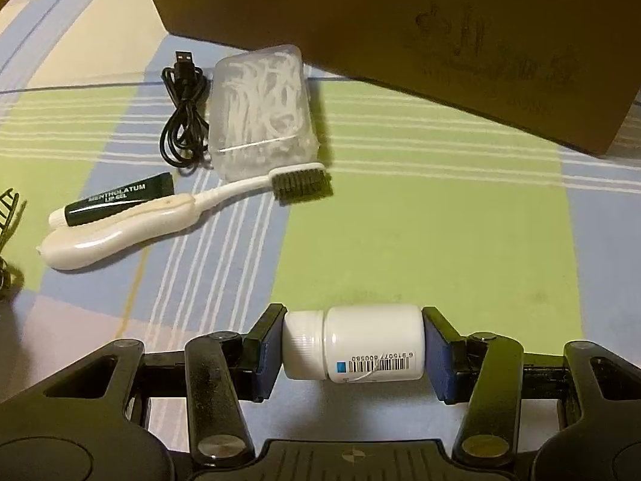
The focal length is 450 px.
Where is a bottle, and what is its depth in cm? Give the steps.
Location: (342, 342)
Edges: (351, 305), (354, 381)
Size in the image = sqrt((354 - 351)^2 + (381 - 305)^2) = 76 px
Actual size: about 2.2 cm
Depth = focal length * actual size / size in the image = 450 * 2.2 / 76 = 13.0 cm
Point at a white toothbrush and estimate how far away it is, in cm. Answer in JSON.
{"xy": [68, 247], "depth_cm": 21.1}
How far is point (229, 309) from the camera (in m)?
0.205
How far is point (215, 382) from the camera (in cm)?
7.4
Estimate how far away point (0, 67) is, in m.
0.355
